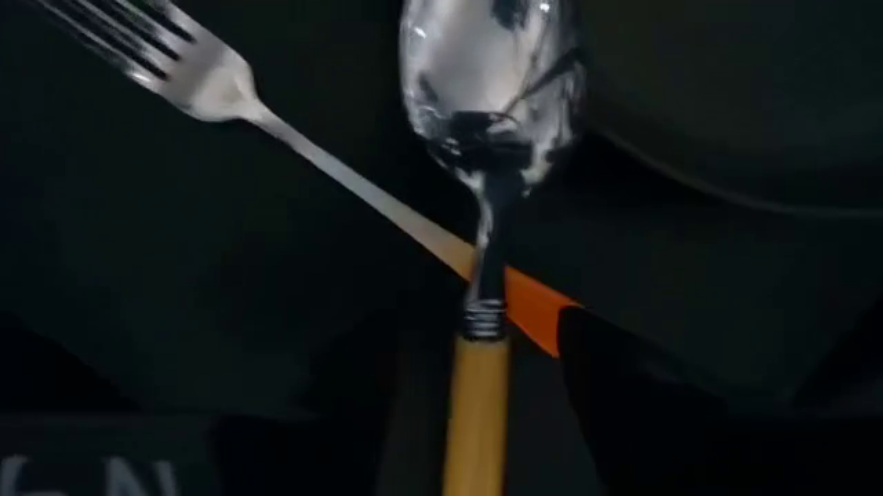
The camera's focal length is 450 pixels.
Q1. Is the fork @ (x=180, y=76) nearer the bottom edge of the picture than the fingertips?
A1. No

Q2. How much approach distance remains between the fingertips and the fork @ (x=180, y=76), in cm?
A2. Roughly 3.6 cm

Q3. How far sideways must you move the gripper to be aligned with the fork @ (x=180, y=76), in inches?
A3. 3.3 in left

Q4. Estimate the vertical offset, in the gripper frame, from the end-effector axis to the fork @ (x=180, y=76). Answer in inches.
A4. 2.3 in up

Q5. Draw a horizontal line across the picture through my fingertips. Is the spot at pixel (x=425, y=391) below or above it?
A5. Below

